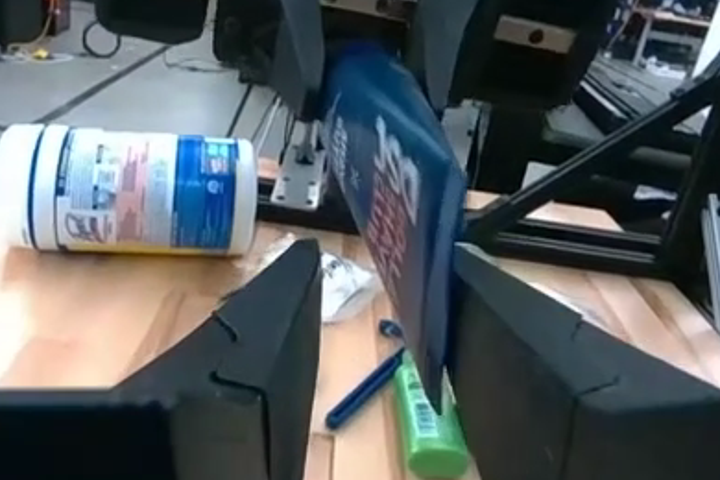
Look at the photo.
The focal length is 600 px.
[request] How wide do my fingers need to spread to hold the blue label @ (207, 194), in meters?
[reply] 0.049 meters
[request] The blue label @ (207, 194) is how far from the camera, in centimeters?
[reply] Depth: 50.1 centimeters.
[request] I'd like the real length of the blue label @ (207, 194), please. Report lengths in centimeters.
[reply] That's around 9.6 centimeters.
